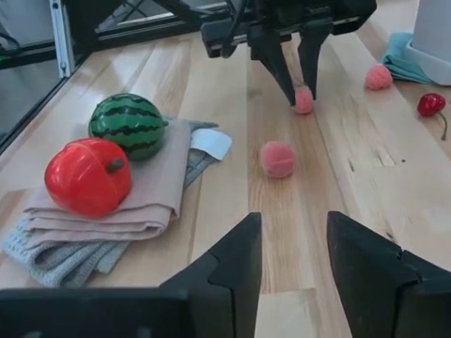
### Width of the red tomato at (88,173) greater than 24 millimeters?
Yes.

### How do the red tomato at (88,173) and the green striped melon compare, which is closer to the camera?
The red tomato.

